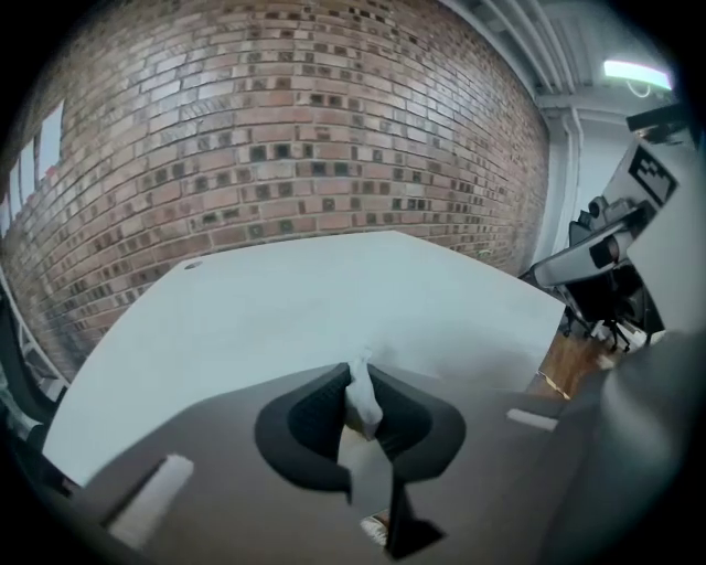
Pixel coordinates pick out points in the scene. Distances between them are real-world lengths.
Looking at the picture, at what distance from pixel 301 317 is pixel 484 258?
1.440 meters

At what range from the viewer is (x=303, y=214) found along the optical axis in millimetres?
520

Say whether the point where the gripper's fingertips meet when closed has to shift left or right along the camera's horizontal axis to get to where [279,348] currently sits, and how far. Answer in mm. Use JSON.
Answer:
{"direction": "left", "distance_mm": 84}

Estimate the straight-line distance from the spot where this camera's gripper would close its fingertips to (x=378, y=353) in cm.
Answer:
5.0

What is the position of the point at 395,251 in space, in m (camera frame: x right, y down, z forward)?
(0.111, -0.082, 0.425)

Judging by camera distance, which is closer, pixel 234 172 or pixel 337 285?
pixel 337 285

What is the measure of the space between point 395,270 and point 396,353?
0.634 feet

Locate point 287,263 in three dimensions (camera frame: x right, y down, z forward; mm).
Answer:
(-148, -43, 358)

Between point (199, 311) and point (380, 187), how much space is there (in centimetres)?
65.0

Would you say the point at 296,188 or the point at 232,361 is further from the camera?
the point at 296,188

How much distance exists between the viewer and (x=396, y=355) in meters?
0.151

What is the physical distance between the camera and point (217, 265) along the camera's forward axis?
1.172 feet

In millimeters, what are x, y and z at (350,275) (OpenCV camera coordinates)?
(-5, -13, 302)

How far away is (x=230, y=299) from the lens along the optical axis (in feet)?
0.757

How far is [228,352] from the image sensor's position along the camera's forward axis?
0.146 meters

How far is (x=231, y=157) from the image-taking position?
0.355 metres

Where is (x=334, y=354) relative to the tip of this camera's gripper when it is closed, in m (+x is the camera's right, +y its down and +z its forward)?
(-0.026, 0.017, 0.043)

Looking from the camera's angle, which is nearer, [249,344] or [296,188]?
[249,344]

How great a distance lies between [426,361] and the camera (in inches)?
5.64

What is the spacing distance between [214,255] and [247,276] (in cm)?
26.0

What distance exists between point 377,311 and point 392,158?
621mm

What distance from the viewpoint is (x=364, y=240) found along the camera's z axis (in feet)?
1.730

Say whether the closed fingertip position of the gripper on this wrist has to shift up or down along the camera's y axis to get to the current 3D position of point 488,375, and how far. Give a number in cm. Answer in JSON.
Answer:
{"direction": "down", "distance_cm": 4.2}

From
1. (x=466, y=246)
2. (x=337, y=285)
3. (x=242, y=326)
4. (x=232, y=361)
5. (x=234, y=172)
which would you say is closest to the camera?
(x=232, y=361)

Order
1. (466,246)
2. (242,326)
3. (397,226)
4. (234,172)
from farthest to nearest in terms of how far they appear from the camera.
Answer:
(466,246) → (397,226) → (234,172) → (242,326)

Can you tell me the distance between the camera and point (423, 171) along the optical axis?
24.06 inches

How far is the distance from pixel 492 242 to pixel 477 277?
1195mm
